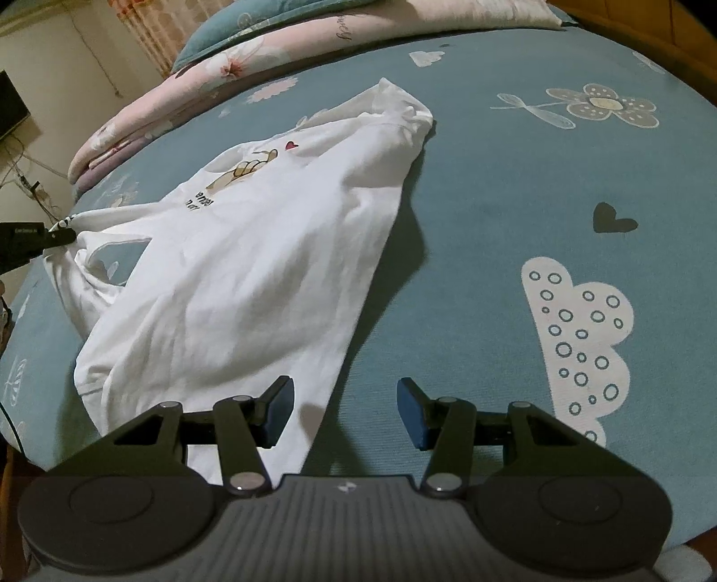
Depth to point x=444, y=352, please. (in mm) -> approximately 185 mm
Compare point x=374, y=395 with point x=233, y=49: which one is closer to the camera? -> point x=374, y=395
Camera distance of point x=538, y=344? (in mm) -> approximately 166 mm
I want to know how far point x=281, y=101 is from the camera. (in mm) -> approximately 575 mm
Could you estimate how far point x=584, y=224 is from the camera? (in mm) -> approximately 193 mm
